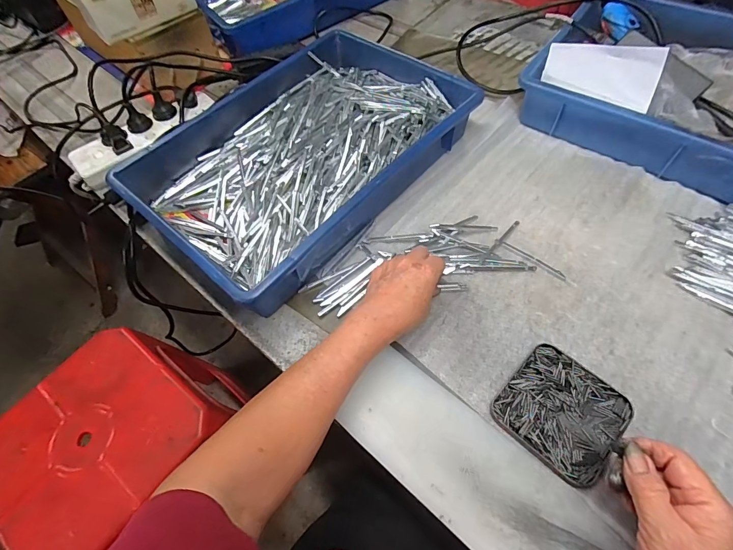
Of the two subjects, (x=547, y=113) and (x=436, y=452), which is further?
(x=547, y=113)

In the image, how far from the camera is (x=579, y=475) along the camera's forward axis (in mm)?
335

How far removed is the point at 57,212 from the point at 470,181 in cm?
108.2

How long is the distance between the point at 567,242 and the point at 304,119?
393 mm

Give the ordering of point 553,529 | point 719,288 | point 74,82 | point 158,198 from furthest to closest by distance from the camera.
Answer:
point 74,82
point 158,198
point 719,288
point 553,529

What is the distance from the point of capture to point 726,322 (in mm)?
404

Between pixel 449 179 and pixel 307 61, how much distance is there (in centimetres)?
29.2

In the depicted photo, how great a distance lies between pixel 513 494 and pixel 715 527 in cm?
13.3

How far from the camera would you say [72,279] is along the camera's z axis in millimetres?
1160

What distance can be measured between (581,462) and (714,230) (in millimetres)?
324

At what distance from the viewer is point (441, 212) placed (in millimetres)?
503

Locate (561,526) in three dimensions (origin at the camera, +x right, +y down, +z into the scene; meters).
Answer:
(0.162, 0.209, 0.317)

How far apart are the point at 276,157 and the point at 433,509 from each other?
0.457m

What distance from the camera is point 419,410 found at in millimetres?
376

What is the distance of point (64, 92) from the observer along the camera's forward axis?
673 mm

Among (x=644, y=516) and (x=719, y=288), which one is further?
(x=719, y=288)

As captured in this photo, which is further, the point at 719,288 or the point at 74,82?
the point at 74,82

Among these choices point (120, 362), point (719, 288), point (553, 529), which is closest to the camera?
point (553, 529)

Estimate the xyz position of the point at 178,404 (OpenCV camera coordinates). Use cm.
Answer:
(-27.3, 18.8, 55.5)

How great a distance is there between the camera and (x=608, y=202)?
19.17 inches

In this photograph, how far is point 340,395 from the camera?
1.062 feet

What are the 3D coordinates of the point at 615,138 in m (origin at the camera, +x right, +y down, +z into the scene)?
(0.324, -0.178, 0.497)

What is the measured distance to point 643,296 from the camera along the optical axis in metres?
0.425
